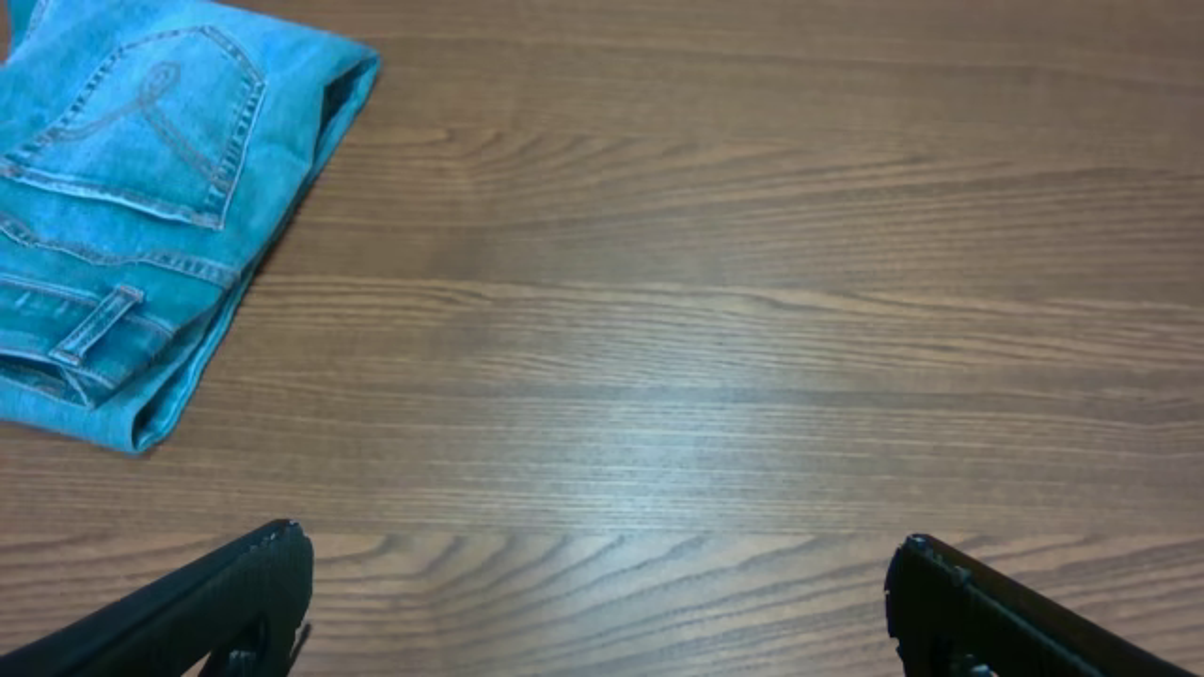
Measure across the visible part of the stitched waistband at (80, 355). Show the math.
Physical size ≈ 5.9 cm
Edge pixels: (76, 404), (87, 293)
Size in the image = √((87 − 76)² + (404 − 293)²) = 112 px
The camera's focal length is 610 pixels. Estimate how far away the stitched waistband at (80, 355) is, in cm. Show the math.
Depth = focal length × physical size / size in the image = 610 × 5.9 / 112 = 32.1 cm
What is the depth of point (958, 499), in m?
0.382
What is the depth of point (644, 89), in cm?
47.3
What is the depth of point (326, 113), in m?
0.424
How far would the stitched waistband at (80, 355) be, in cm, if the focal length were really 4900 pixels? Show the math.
Depth = focal length × physical size / size in the image = 4900 × 5.9 / 112 = 258.1 cm
